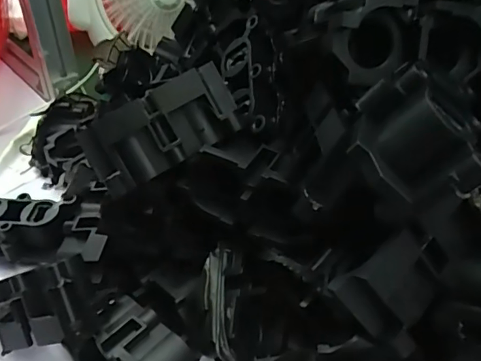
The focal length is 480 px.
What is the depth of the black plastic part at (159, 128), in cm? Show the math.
Endpoints: (90, 164), (230, 91)
Real size ~ 10.4 cm
Apparent size = sqrt((230 - 90)**2 + (164 - 91)**2) = 158 px
Distance = focal length * real size / apparent size = 480 * 10.4 / 158 = 31.6 cm
